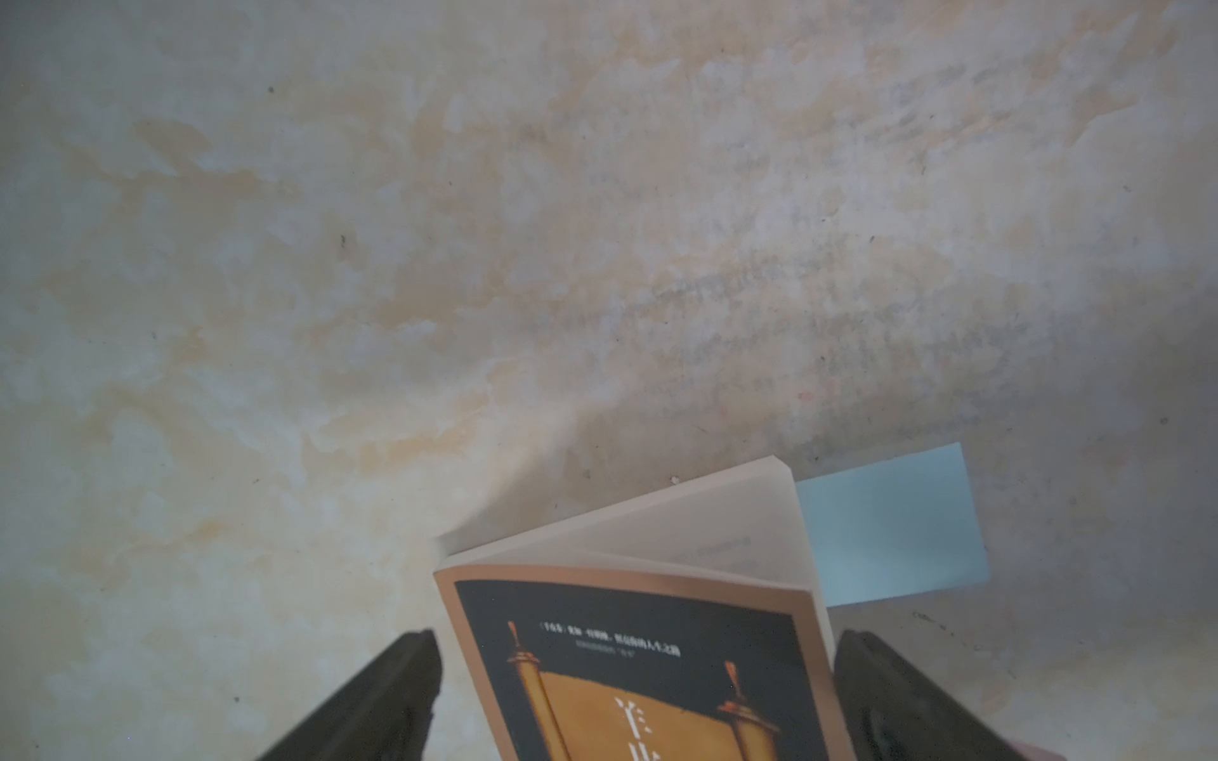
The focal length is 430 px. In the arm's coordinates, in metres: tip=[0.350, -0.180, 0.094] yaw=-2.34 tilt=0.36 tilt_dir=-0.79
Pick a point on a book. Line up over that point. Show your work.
Book: pixel (640, 619)
Spot straight below the gripper: (617, 558)
Offset right in the image ≈ 0.007 m
Offset up in the image ≈ -0.017 m
Image right, in the arm's axes = (cos(yaw), sin(yaw)) = (cos(-2.34), sin(-2.34)) = (-0.696, -0.718)
Image up, in the arm's axes = (-sin(yaw), cos(yaw)) = (0.718, -0.696)
Move = offset right · image right + offset up · image up = 0.007 · (-0.696, -0.718) + (-0.017) · (0.718, -0.696) = (-0.017, 0.007) m
Target = tip + move = (0.350, -0.180) + (-0.017, 0.007) = (0.333, -0.173) m
Distance to move = √((-0.017)² + 0.007²) = 0.018 m
Lined up before moving (within 0.02 m)? 0.018 < 0.02, so yes
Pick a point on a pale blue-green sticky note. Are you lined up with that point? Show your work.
Pale blue-green sticky note: pixel (890, 516)
Spot straight below the gripper: (617, 558)
Offset right in the image ≈ 0.111 m
Offset up in the image ≈ -0.005 m (measured parallel to the ground, though from here the point appears above the landing spot)
Image right, in the arm's axes = (cos(yaw), sin(yaw)) = (cos(-2.34), sin(-2.34)) = (-0.696, -0.718)
Image up, in the arm's axes = (-sin(yaw), cos(yaw)) = (0.718, -0.696)
Move = offset right · image right + offset up · image up = 0.111 · (-0.696, -0.718) + (-0.005) · (0.718, -0.696) = (-0.081, -0.076) m
Target = tip + move = (0.350, -0.180) + (-0.081, -0.076) = (0.269, -0.256) m
Distance to move = √((-0.081)² + (-0.076)²) = 0.111 m
Lined up (within 0.02 m)? 0.111 ≥ 0.02, so no
